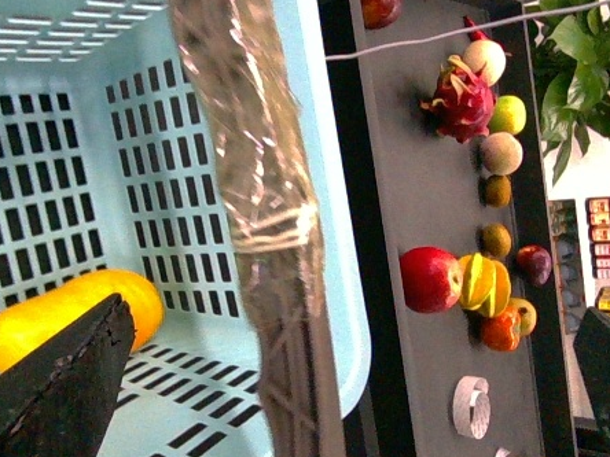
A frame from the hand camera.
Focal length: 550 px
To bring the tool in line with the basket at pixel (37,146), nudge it left.
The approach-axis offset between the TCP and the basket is 27.9cm.
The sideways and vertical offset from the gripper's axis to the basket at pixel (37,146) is 19.1cm to the left and 7.9cm down.
